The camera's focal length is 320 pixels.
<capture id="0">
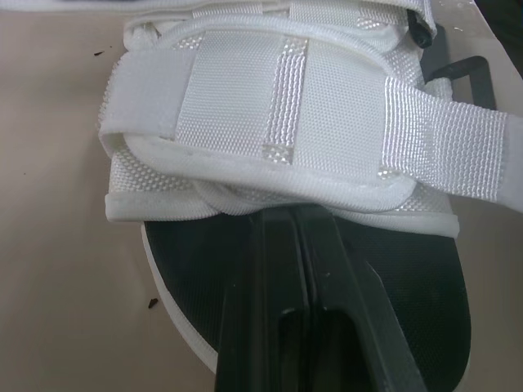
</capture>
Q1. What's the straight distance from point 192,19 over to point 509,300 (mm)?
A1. 121 millimetres

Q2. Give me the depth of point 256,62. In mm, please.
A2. 84 millimetres

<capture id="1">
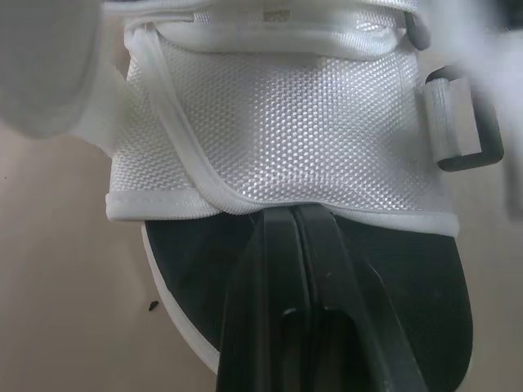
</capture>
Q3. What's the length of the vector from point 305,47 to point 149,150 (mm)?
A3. 59 millimetres

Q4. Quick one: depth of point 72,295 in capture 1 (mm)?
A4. 91 millimetres

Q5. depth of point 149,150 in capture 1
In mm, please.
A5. 94 millimetres

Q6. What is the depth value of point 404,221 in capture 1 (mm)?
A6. 99 millimetres

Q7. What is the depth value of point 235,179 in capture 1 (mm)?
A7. 89 millimetres

